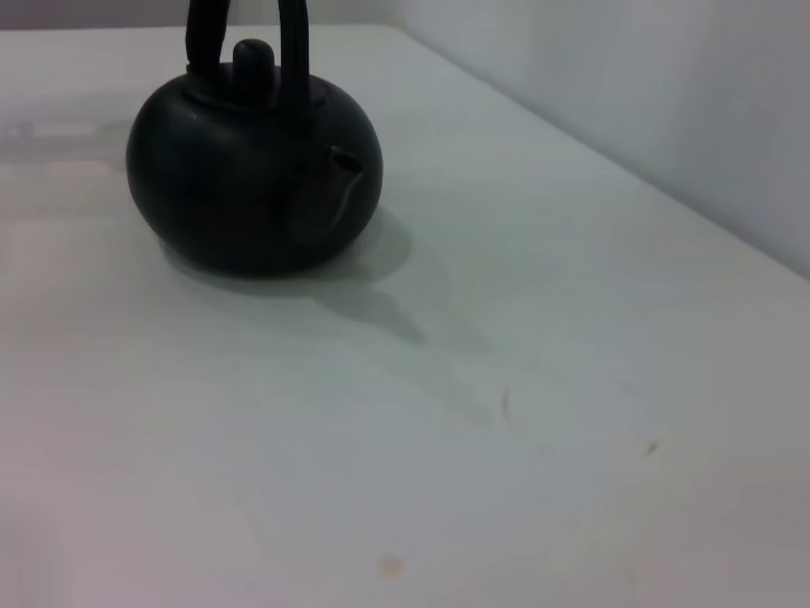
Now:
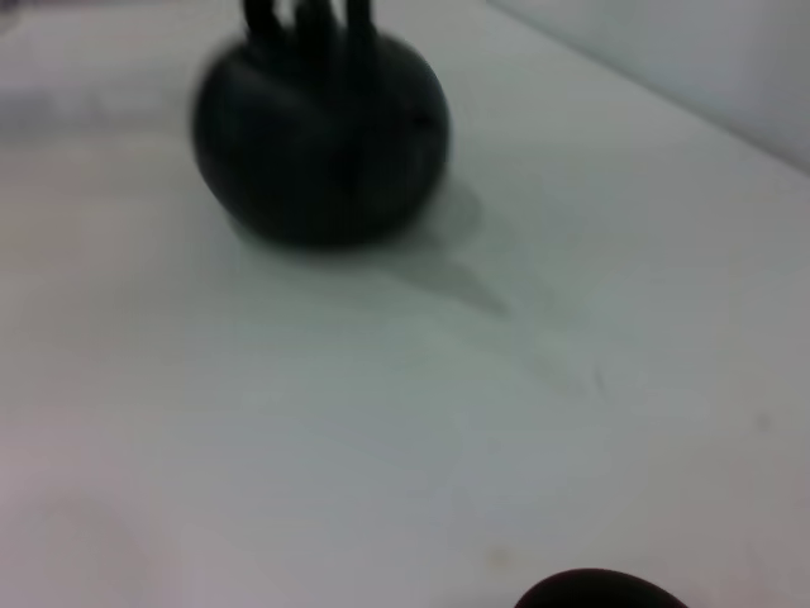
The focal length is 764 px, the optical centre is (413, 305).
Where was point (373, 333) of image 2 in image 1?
[297, 358]
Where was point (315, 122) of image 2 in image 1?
[248, 158]
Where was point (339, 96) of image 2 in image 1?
[272, 136]
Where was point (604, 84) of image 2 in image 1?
[529, 131]
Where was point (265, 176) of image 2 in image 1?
[198, 206]
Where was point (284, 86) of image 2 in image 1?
[220, 124]
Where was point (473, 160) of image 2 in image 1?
[403, 197]
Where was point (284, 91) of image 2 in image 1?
[219, 128]
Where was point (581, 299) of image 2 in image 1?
[493, 332]
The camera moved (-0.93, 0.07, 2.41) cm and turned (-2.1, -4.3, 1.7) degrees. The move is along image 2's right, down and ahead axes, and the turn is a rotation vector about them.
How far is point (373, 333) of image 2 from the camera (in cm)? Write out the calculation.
Same point in image 1: (297, 358)
Lens distortion: small
Without the rotation = (297, 358) rotated by (2.1, 4.3, -1.7) degrees = (356, 332)
Parallax in x = 356 - 373 = -17 px
Pixels from centre = 356 - 413 = -57 px
Depth = (focal length * move right - pixels from centre * move ahead) / parallax = (764 * (-0.93) - (-57) * 2.41) / (-17) = (-710.52 - (-137.37)) / (-17) = -573.15 / (-17) = 33.7 cm
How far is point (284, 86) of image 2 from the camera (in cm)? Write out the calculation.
Same point in image 1: (220, 124)
Lens distortion: small
Without the rotation = (220, 124) rotated by (2.1, 4.3, -1.7) degrees = (273, 102)
Parallax in y = 102 - 86 = 16 px
Pixels from centre = 102 - 305 = -203 px
Depth = (focal length * move down - pixels from centre * move ahead) / parallax = (764 * 0.07 - (-203) * 2.41) / 16 = (53.48 - (-489.23)) / 16 = 542.71 / 16 = 33.9 cm
